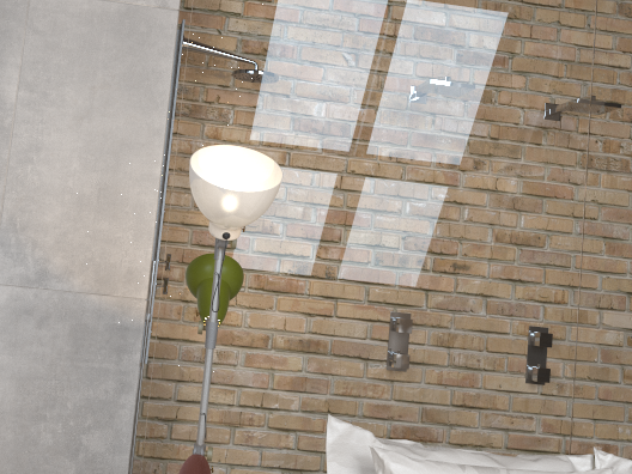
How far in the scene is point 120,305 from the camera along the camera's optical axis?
3986 millimetres

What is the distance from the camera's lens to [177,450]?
3390 millimetres

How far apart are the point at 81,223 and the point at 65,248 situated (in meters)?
0.11

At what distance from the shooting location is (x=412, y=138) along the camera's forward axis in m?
3.60

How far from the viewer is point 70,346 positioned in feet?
12.9

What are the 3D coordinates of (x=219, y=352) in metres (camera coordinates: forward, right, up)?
(3.43, -0.31, -0.37)

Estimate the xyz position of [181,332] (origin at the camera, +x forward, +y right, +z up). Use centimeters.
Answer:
(340, -43, -30)

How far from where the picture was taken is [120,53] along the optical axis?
13.2ft

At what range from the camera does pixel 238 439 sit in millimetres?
3433

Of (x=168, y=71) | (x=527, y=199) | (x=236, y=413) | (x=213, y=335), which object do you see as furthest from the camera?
(x=168, y=71)

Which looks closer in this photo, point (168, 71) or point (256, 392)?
point (256, 392)

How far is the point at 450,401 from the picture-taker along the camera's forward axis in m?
3.59

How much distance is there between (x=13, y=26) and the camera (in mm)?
3933

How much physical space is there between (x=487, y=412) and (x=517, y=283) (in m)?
0.44

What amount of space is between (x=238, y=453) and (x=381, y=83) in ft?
4.26

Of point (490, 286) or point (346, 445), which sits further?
point (490, 286)

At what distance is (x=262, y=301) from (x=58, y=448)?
1067 millimetres

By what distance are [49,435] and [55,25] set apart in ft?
5.05

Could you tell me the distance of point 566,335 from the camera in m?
3.69

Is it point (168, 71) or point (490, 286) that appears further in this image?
point (168, 71)

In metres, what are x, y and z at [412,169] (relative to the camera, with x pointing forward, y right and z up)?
(3.59, 0.32, 0.23)

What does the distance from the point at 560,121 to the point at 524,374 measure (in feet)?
2.84

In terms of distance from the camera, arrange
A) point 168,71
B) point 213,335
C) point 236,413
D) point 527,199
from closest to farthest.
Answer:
point 213,335
point 236,413
point 527,199
point 168,71
